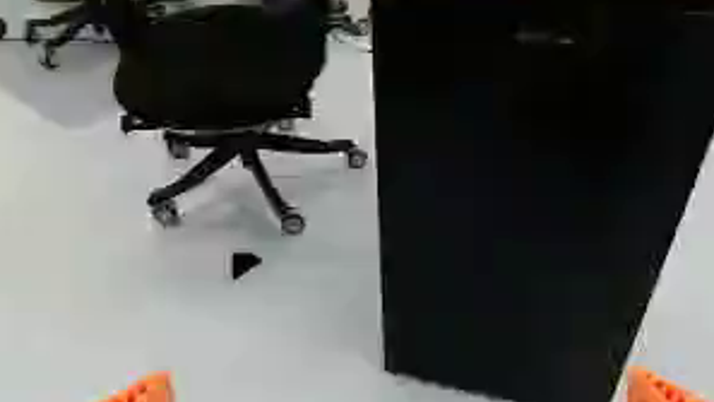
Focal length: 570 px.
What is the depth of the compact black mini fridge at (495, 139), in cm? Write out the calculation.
Physical span ≈ 45.0 cm
Edges: (375, 113), (694, 184)
Apparent span = √((694 − 375)² + (184 − 113)²) = 327 px
Distance from the camera = focal length × physical span ÷ apparent span = 570 × 45.0 ÷ 327 = 78.4 cm
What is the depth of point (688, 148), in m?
0.735
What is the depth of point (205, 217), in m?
1.632
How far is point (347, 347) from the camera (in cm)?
126.4
